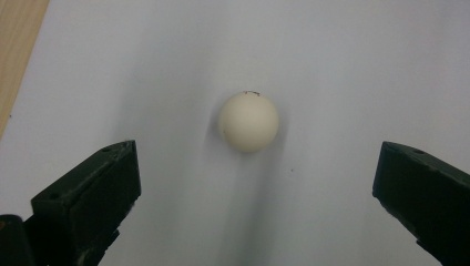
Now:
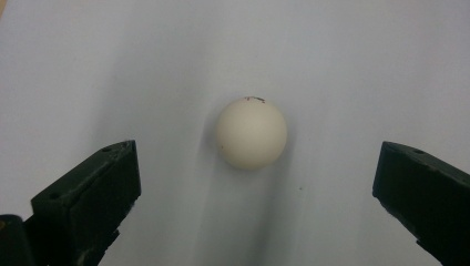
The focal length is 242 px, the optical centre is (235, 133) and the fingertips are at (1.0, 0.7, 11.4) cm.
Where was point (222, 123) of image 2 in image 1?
[222, 114]
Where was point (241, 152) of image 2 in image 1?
[238, 137]
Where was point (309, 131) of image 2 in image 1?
[300, 121]
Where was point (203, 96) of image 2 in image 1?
[209, 92]
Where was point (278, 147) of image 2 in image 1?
[270, 134]
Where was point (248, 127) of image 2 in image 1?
[245, 116]
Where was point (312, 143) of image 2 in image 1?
[302, 132]
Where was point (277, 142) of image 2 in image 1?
[269, 129]
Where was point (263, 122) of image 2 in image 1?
[257, 112]
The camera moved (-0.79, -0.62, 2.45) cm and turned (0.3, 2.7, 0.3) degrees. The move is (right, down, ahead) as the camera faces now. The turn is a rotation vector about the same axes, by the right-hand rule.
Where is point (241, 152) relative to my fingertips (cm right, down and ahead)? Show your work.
In image 1: (238, 137)
Lens distortion: small
Without the rotation = (238, 137) rotated by (-0.3, -2.7, -0.3) degrees = (227, 138)
Disparity in x = 227 - 241 = -14 px
Pixels from centre = 227 - 235 = -8 px
Depth = (focal length × move right - pixels from centre × move ahead) / disparity = (242 × (-0.79) - (-8) × 2.45) / (-14) = (-191.18 - (-19.6)) / (-14) = -171.58 / (-14) = 12.3 cm
Right of the camera = (x - centre x) × depth / focal length = (241 - 235) × 12.3 / 242 = 0.3 cm
Down from the camera = (y - centre y) × depth / focal length = (152 - 133) × 12.3 / 242 = 1.0 cm
Offset = (right, down, depth) - fingertips = (0.3, 1.0, 12.3) - (1.0, 0.7, 11.4) = (-0.7, 0.3, 0.9) cm
Between the fingers? maybe
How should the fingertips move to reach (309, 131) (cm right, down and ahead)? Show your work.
In image 1: (300, 121)
Lens distortion: small
Without the rotation = (300, 121) rotated by (-0.3, -2.7, -0.3) degrees = (288, 122)
Disparity in x = 288 - 309 = -21 px
Pixels from centre = 288 - 235 = 53 px
Depth = (focal length × move right - pixels from centre × move ahead) / disparity = (242 × (-0.79) - 53 × 2.45) / (-21) = (-191.18 - 129.85) / (-21) = -321.03 / (-21) = 15.3 cm
Right of the camera = (x - centre x) × depth / focal length = (309 - 235) × 15.3 / 242 = 4.7 cm
Down from the camera = (y - centre y) × depth / focal length = (131 - 133) × 15.3 / 242 = -0.1 cm
Offset = (right, down, depth) - fingertips = (4.7, -0.1, 15.3) - (1.0, 0.7, 11.4) = (3.7, -0.8, 3.9) cm
Between the fingers? no
